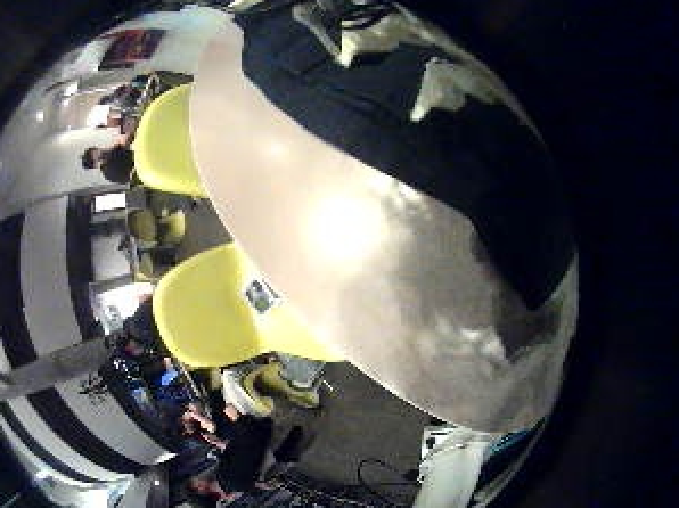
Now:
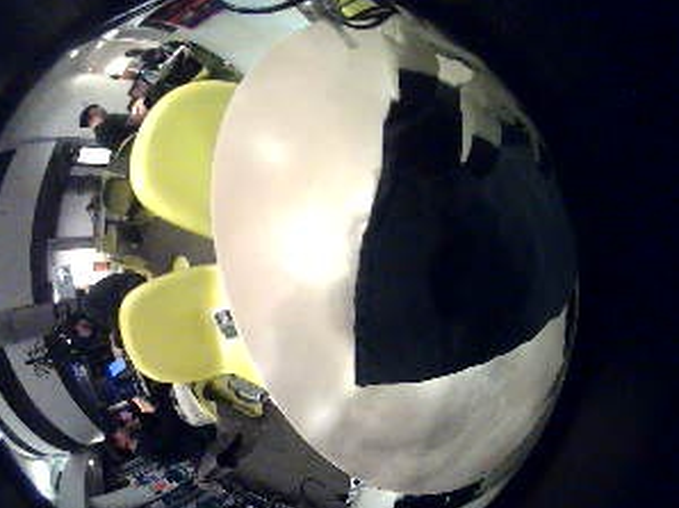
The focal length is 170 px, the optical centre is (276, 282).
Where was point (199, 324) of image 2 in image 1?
[231, 305]
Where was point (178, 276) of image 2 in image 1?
[202, 257]
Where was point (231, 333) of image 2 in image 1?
[264, 306]
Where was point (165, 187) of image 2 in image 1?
[165, 166]
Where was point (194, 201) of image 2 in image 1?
[192, 169]
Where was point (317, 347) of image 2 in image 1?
[287, 172]
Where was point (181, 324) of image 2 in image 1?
[213, 306]
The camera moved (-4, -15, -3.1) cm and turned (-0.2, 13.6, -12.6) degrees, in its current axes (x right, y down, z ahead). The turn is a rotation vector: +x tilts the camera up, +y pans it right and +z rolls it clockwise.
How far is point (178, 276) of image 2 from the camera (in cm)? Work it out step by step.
Match in image 1: (202, 257)
Lens distortion: too large to triangulate
Estimated depth ≈ 56.5 cm
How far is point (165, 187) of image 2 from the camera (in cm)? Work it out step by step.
Match in image 1: (165, 166)
Lens distortion: too large to triangulate
Estimated depth ≈ 28.0 cm
